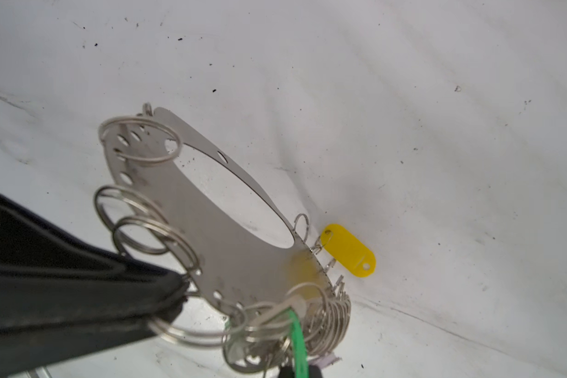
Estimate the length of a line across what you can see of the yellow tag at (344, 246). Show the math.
True size ~ 4.9 cm
Edge pixels: (324, 229), (372, 271)
Size in pixels = sqrt((372 - 324)**2 + (271 - 229)**2) = 64 px
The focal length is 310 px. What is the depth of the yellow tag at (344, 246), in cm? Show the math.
Depth = focal length * true size / size in pixels = 310 * 4.9 / 64 = 23.7 cm
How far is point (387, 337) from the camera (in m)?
0.238
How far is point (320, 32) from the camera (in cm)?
25.7
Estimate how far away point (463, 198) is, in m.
0.233
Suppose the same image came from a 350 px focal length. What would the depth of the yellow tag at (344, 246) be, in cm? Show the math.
Depth = focal length * true size / size in pixels = 350 * 4.9 / 64 = 26.8 cm
